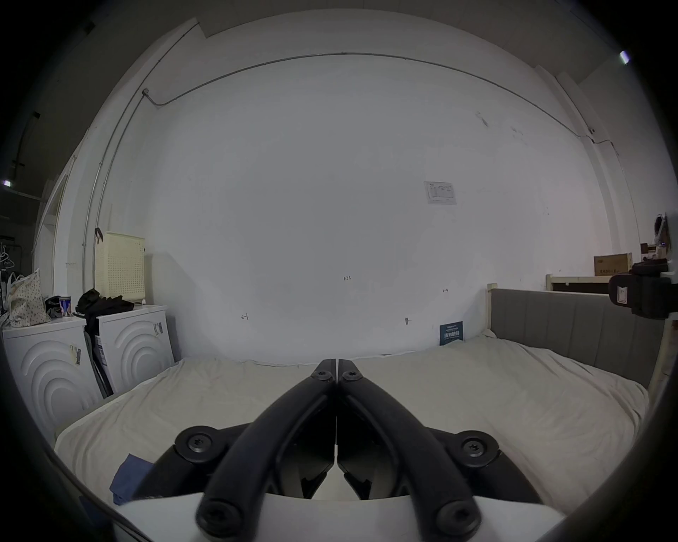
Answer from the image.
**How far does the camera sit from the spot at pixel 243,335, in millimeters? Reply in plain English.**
In this image, the depth of the spot at pixel 243,335 is roughly 1139 millimeters.

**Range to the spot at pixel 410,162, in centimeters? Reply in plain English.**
The camera sees the spot at pixel 410,162 at a depth of 117.5 centimeters.

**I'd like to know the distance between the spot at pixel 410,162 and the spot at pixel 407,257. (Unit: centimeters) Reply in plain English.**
Going straight from the spot at pixel 410,162 to the spot at pixel 407,257 covers 66.0 centimeters.

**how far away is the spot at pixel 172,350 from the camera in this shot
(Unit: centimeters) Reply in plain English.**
Measured from the camera, the spot at pixel 172,350 is 113.2 centimeters away.

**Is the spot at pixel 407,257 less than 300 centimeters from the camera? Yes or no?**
Yes.

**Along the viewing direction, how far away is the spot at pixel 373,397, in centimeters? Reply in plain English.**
The range from the camera to the spot at pixel 373,397 is 7.0 centimeters.

